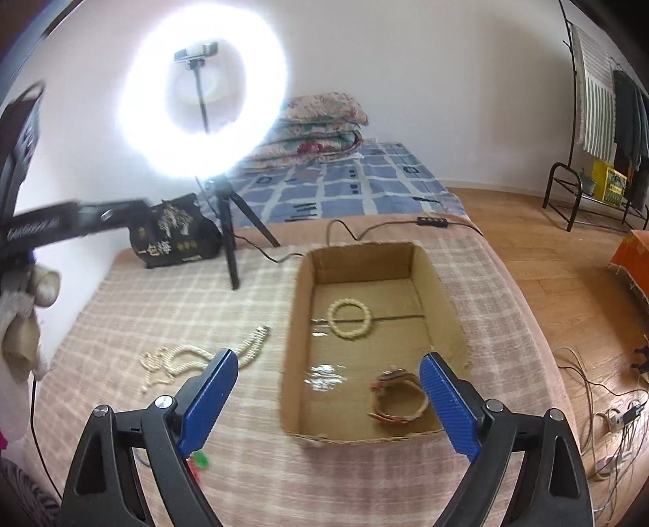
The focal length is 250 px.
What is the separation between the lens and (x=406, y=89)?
109.8cm

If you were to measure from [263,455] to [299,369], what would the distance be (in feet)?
0.34

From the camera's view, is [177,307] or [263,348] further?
[177,307]

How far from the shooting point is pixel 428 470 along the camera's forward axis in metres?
0.17

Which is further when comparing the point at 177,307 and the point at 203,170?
the point at 177,307

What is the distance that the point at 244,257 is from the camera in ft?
1.57

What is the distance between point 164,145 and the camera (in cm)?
29.5

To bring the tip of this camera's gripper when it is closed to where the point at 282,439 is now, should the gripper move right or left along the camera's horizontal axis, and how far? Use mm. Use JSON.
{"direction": "left", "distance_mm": 46}

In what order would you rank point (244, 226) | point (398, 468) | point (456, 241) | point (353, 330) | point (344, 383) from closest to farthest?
point (398, 468) → point (344, 383) → point (353, 330) → point (456, 241) → point (244, 226)

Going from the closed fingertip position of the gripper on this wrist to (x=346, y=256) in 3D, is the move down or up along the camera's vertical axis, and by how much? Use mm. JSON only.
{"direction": "up", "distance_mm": 73}

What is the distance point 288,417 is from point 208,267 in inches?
14.90

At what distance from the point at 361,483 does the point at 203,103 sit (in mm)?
508

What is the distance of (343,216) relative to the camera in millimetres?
554

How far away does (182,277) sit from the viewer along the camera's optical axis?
46.1 cm

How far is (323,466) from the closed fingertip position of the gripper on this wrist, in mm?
156

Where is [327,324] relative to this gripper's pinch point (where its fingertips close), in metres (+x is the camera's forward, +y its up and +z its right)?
(0.196, -0.020, 0.001)

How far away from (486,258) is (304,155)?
2.950ft

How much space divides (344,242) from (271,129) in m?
0.79

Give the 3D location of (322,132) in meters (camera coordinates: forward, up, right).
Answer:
(0.927, 0.634, -0.016)

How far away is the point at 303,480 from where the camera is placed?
18.4 cm

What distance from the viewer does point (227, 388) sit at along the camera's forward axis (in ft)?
0.31

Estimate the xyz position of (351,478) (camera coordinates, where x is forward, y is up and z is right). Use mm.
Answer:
(181, -186, 24)

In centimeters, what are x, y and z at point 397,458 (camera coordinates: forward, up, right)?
(18.9, -17.0, 6.8)

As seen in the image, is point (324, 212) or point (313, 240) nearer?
point (313, 240)

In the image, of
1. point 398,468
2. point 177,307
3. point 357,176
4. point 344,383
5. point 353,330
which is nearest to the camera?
point 398,468

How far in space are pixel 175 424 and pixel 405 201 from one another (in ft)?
2.23

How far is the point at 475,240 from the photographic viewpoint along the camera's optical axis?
1.384ft
